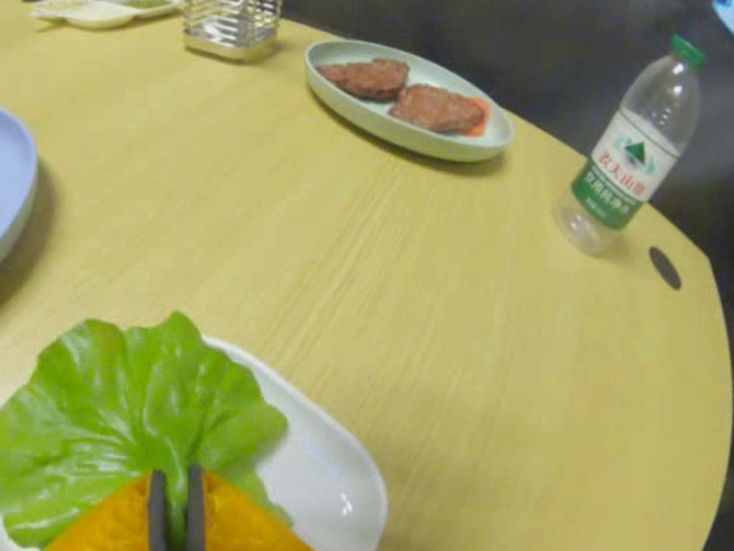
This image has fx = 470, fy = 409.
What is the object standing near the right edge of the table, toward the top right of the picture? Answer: It is a clear plastic bottle with a green cap and a green and white label.
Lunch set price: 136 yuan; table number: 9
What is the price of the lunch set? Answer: The lunch set costs 136 yuan.
Let me know the depth of the white oval tray seen at x=323, y=469. [millimeters] Tell me briefly. Answer: Roughly 182 millimeters from the viewpoint.
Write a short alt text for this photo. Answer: Robot gripper over food on a wooden table
Which one is farther, camera-wise: the pale-green oval dish seen at x=403, y=140 or the crinkled bright-green lettuce leaf seen at x=114, y=419? Answer in a sentence. Answer: I'd go with the pale-green oval dish.
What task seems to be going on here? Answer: Picking up or placing a lettuce leaf
